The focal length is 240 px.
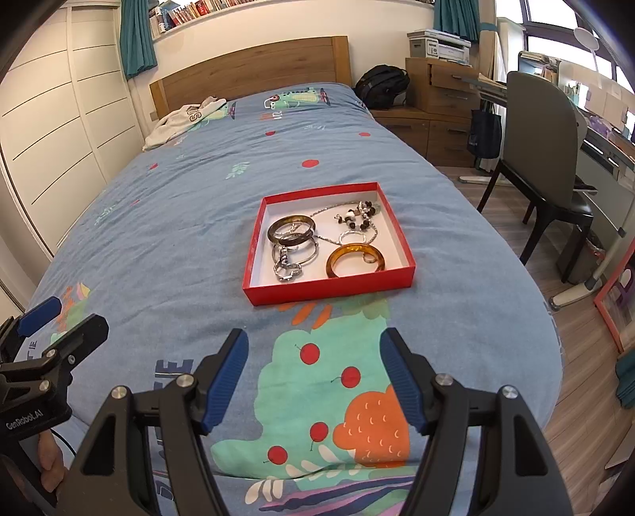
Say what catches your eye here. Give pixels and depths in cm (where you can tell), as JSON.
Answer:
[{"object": "beaded chain", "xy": [357, 218]}, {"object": "amber bangle", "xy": [355, 260]}, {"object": "red box", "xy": [330, 288], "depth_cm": 27.8}, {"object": "dark bangle", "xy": [292, 230]}]

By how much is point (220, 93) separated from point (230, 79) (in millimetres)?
136

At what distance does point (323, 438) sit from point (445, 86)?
1828mm

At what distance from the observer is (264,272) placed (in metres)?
0.34

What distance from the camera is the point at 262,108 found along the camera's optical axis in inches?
46.24

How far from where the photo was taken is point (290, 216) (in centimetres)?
40.4

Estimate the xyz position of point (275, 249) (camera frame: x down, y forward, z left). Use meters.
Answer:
(-0.027, 0.367, 0.059)

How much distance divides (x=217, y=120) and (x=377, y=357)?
150.3cm

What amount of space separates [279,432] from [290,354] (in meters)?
0.09

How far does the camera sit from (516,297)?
0.799 ft

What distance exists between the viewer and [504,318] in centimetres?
22.7

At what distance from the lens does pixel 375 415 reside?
0.20m

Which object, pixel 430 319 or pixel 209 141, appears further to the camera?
pixel 209 141

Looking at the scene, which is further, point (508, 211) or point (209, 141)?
point (508, 211)

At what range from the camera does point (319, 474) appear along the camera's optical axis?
165 millimetres

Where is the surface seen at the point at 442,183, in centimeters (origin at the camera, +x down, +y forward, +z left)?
(-18.6, 46.8, -28.7)

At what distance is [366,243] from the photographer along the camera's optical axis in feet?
1.14
